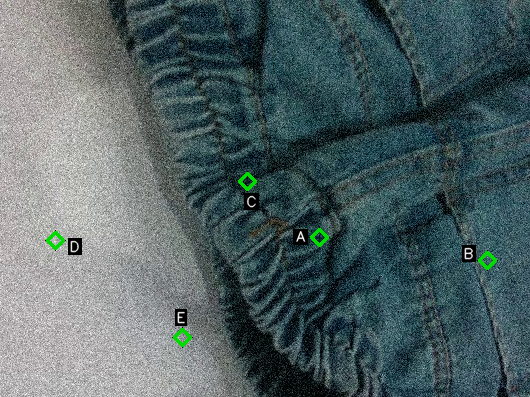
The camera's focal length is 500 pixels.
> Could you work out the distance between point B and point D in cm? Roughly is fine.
About 23 cm
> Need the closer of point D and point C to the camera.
Point D
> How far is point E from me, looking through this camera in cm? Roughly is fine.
About 19 cm
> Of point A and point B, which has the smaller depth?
Point A
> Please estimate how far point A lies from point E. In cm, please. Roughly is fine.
About 7 cm
